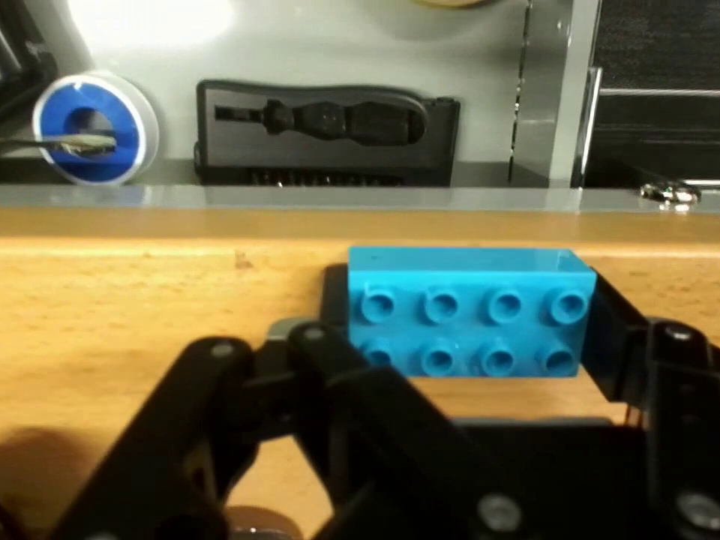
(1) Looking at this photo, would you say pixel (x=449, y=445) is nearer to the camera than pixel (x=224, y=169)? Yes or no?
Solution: yes
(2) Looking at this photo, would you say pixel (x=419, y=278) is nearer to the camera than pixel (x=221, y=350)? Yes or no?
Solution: no
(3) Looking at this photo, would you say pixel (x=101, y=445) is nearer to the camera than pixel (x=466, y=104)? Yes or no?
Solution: yes
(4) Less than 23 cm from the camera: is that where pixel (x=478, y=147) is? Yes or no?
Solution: no
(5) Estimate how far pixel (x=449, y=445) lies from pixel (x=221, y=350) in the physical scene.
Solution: approximately 5.3 cm
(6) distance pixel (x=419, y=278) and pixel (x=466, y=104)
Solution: approximately 19.9 cm
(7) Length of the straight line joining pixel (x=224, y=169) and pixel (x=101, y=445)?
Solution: approximately 15.6 cm
